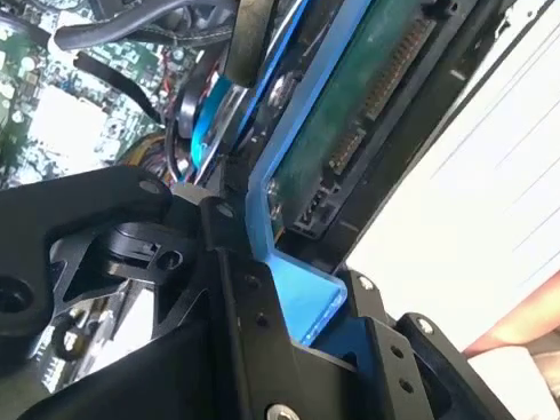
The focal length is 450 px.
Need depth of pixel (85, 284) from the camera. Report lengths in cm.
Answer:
9.3 cm
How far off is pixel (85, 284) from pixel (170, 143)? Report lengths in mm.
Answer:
174 mm
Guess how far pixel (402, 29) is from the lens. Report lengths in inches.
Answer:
4.2 in
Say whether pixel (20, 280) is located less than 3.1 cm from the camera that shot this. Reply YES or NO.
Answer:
NO
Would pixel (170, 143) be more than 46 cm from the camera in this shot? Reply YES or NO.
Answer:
NO
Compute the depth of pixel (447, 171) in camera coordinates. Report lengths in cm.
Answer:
38.5 cm
